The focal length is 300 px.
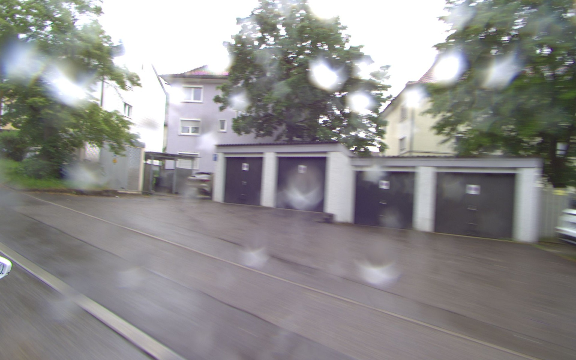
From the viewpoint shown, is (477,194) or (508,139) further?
(508,139)

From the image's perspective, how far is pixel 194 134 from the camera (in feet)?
83.0

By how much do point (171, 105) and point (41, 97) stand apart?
15751mm

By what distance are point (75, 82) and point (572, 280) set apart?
52.4ft

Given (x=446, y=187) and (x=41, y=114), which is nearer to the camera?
(x=446, y=187)

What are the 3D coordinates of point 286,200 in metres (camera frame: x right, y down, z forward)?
(-0.12, 0.50, 12.49)

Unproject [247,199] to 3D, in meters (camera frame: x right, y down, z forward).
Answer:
(-1.90, 0.50, 13.47)

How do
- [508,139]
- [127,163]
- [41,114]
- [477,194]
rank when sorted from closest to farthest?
[477,194] → [41,114] → [508,139] → [127,163]

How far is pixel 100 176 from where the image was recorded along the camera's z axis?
1495 cm

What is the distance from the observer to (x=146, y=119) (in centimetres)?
3278

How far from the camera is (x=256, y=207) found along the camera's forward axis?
12713 millimetres

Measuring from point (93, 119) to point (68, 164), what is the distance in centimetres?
245

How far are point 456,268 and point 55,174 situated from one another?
13.9 metres

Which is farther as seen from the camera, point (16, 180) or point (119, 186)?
point (119, 186)

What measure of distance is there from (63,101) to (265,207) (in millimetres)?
8242

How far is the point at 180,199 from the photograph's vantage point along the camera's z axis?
1445 centimetres

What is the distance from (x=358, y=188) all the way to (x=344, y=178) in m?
0.92

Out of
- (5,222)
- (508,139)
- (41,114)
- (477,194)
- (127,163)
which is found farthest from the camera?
(127,163)

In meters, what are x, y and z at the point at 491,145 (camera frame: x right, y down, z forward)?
(9.47, -1.91, 13.87)

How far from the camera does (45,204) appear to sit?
26.8 feet

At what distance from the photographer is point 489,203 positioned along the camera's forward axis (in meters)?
9.97

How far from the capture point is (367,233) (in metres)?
9.34

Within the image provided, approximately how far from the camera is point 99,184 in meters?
12.2
